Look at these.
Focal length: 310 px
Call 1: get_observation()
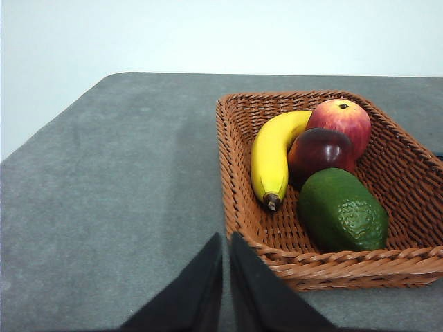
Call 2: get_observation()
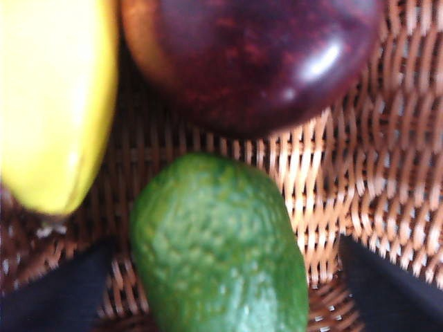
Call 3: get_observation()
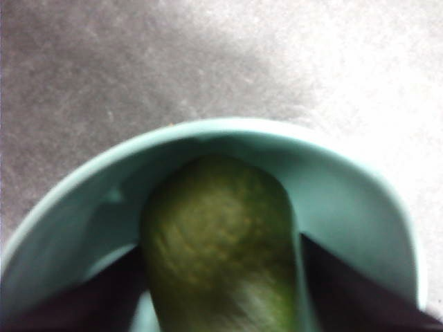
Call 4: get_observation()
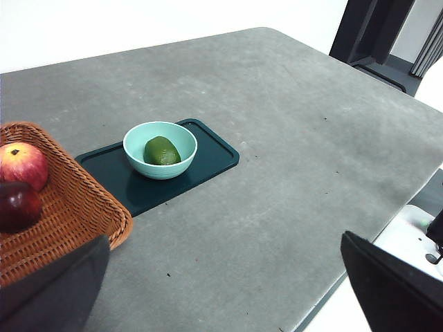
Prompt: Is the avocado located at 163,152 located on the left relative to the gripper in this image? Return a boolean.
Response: true

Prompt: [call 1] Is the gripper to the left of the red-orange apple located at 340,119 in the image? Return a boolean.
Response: true

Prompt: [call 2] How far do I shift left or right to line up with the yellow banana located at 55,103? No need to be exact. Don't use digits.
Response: left five centimetres

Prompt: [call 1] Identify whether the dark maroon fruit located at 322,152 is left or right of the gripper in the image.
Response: right

